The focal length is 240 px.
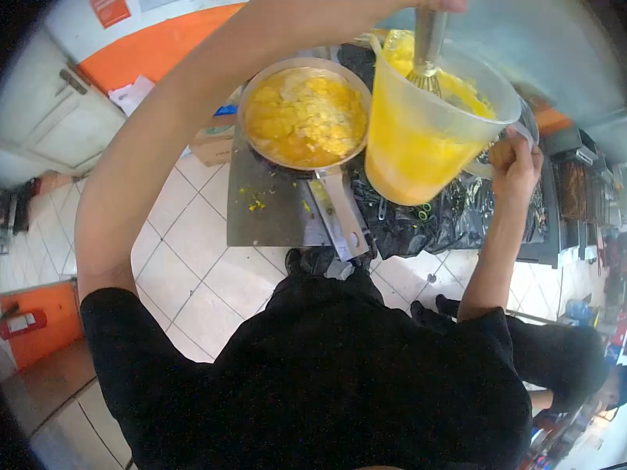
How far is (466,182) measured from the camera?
0.746 meters

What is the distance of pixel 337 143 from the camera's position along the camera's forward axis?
0.502 metres

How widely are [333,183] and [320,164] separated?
0.057 m

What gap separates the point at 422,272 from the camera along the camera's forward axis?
5.117 feet

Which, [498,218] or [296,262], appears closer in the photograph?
[498,218]

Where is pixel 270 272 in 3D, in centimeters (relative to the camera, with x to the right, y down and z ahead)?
(-26.3, 22.7, 144.0)

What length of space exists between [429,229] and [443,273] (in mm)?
1024

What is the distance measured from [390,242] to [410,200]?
28.8cm

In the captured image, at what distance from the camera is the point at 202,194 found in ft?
4.611

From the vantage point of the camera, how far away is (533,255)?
887 mm

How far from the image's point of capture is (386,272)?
61.81 inches

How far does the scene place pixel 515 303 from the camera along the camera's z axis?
4.939 ft

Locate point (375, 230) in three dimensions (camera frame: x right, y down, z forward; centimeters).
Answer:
(18.1, -1.5, 69.0)

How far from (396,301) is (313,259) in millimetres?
692

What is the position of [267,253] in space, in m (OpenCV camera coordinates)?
(-0.279, 0.111, 1.457)

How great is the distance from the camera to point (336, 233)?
2.087 feet

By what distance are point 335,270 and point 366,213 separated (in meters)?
0.562

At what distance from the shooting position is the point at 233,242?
2.192 feet

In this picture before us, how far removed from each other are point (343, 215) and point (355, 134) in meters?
0.186
